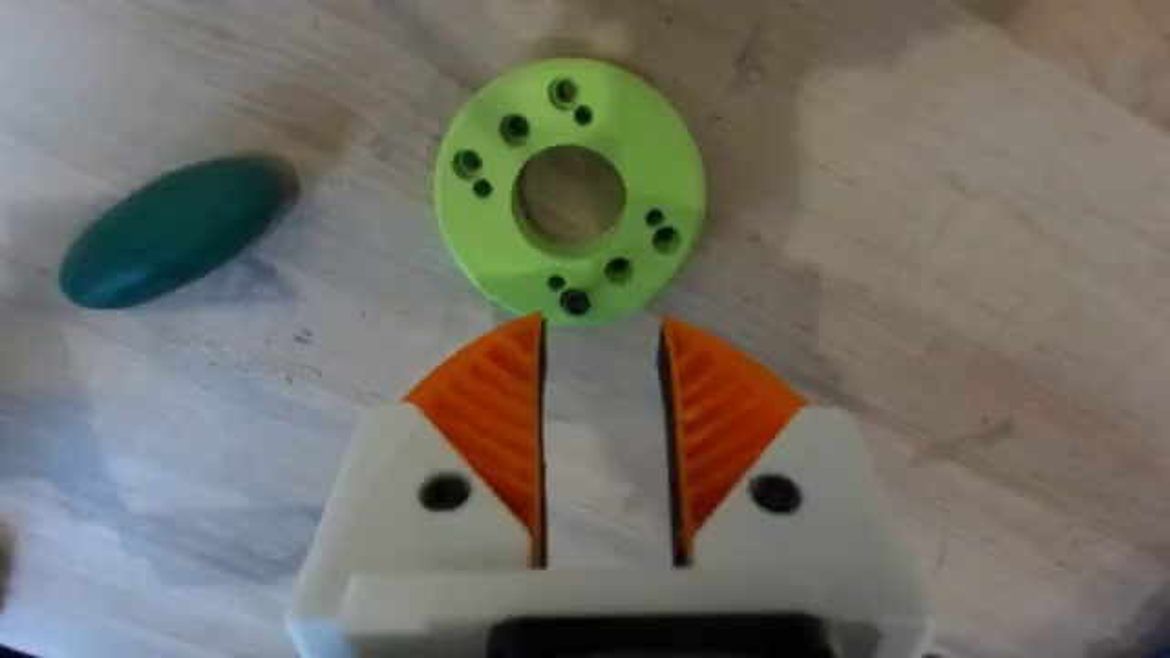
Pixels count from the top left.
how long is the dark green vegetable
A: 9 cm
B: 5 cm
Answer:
A: 9 cm
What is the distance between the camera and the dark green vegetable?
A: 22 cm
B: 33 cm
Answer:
A: 22 cm
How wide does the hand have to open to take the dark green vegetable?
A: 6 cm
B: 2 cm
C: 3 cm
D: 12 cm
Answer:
C: 3 cm
